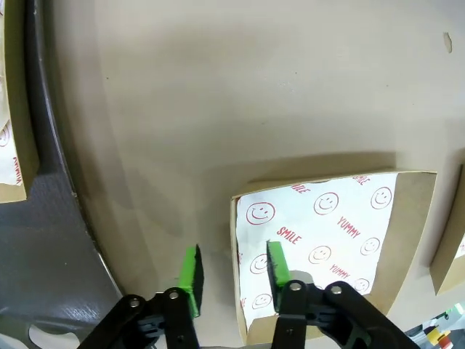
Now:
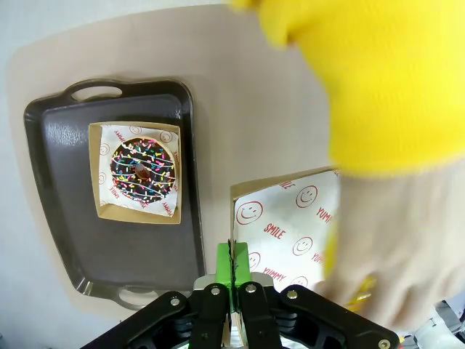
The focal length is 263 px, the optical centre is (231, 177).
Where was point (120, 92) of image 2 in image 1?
out of view
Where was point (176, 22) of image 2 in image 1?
out of view
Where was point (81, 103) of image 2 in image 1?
out of view
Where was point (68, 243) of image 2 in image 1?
out of view
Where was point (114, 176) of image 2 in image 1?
out of view
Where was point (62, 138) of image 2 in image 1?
out of view
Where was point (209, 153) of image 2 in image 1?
[92, 9]
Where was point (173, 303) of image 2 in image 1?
on the gripper
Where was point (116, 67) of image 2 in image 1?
out of view
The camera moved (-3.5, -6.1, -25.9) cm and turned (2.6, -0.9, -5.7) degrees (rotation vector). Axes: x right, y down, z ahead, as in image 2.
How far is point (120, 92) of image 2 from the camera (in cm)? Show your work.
Match in image 1: out of view, so can't triangulate
Depth ≈ 33.8 cm
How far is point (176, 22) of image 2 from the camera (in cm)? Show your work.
Match in image 1: out of view, so can't triangulate
Depth ≈ 31.2 cm
